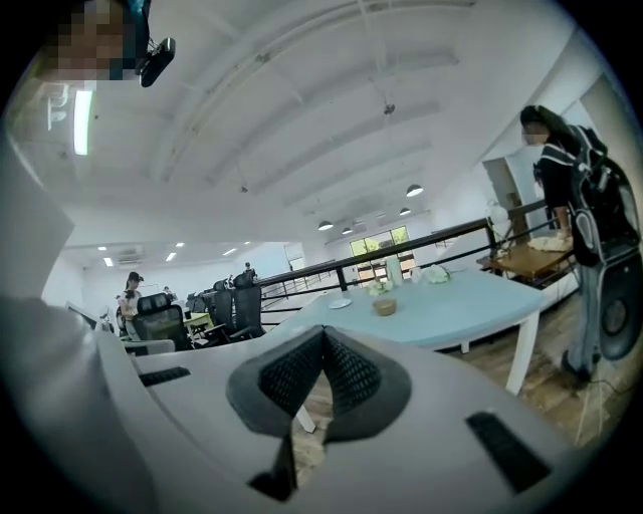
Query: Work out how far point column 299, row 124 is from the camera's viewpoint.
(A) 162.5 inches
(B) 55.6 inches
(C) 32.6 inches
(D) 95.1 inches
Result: (D) 95.1 inches
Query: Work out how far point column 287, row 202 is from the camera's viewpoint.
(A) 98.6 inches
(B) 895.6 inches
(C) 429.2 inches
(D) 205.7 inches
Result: (D) 205.7 inches
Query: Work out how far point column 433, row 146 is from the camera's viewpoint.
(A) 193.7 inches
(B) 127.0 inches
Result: (B) 127.0 inches
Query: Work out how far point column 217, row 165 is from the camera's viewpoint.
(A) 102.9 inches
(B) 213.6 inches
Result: (A) 102.9 inches
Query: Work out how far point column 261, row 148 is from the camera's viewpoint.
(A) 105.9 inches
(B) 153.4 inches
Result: (A) 105.9 inches
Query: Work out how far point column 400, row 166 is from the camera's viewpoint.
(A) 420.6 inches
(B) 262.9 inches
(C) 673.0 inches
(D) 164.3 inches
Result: (D) 164.3 inches
